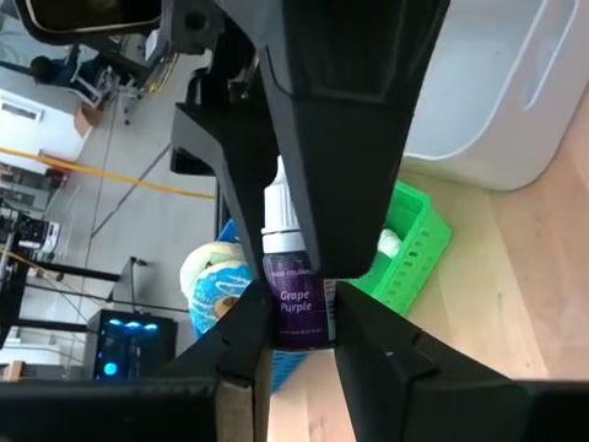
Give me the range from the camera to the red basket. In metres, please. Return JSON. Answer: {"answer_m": null}
Locate the small bottle with one point. Return JSON. Answer: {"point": [295, 285]}
